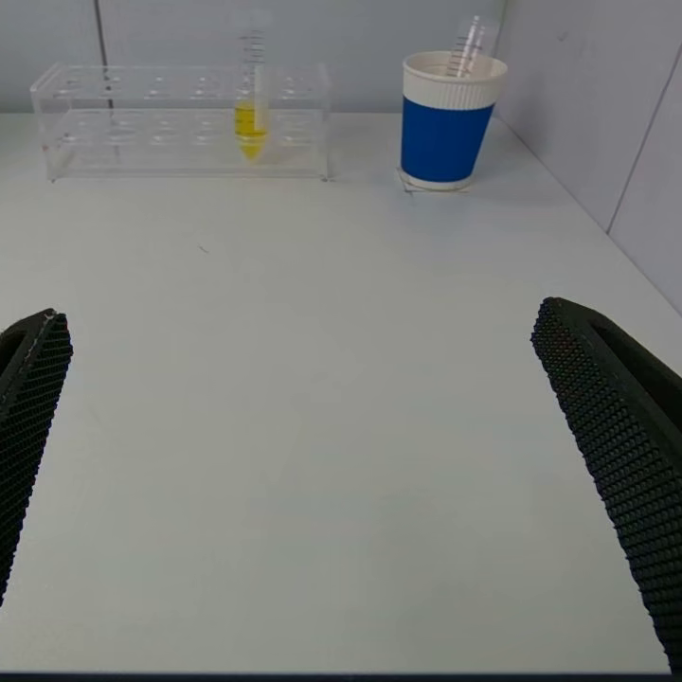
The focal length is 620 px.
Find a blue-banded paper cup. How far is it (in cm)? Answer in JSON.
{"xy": [450, 102], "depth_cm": 45.0}
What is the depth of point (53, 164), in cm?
51.9
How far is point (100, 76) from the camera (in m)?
0.65
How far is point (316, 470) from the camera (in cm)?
27.6
